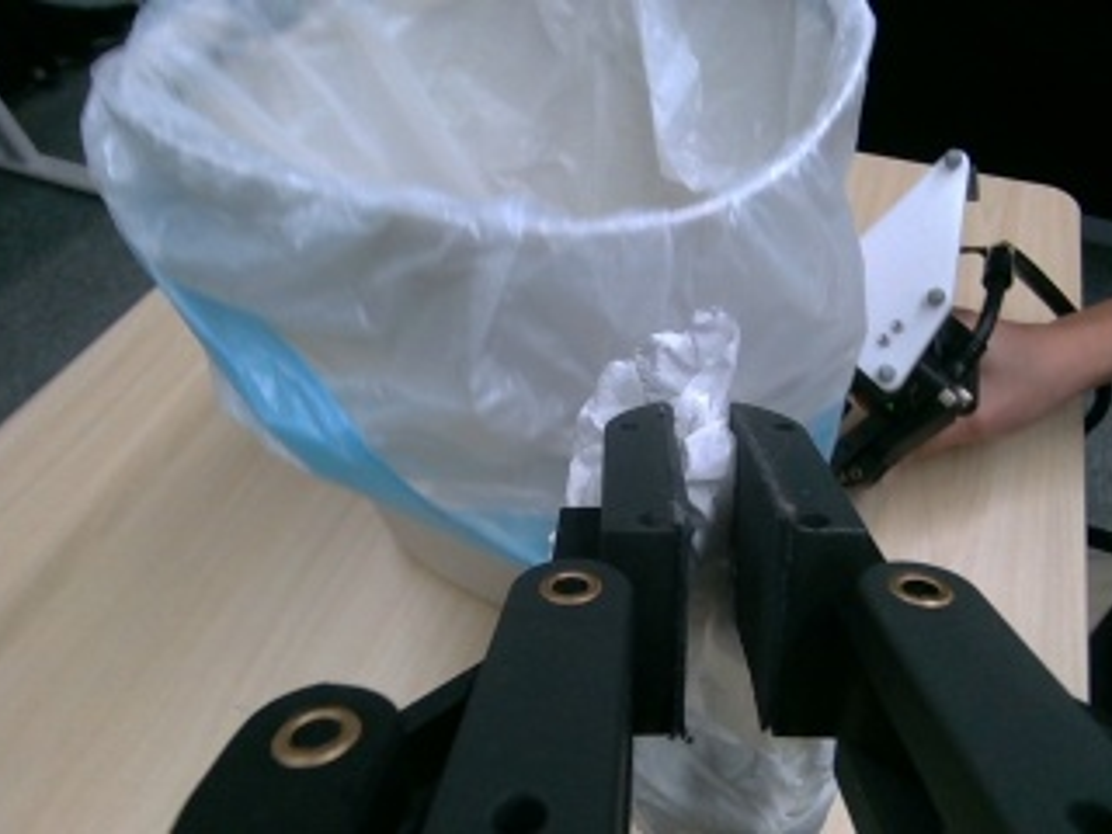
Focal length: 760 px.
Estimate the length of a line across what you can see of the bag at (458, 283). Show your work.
Physical span ≈ 19.3 cm
Edges: (158, 283), (860, 283)
Span in pixels = 860 - 158 = 702 px
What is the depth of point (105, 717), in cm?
33.7
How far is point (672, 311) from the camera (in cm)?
17.2
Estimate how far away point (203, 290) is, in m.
0.199
